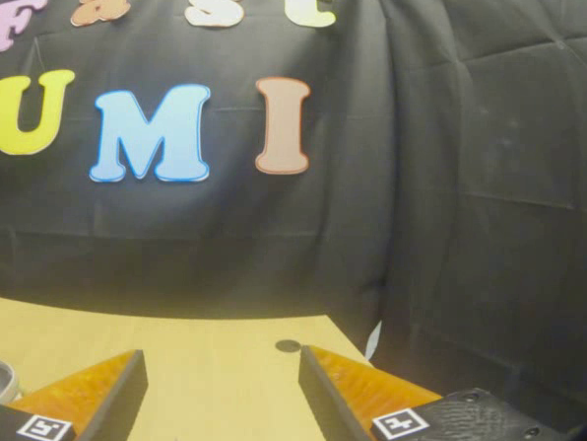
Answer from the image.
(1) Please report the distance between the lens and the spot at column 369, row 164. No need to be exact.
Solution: 35 inches, roughly.
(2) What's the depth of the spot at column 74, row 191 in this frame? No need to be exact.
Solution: Its depth is about 29 inches.
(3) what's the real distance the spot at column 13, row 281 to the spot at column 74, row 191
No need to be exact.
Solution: ~17 inches
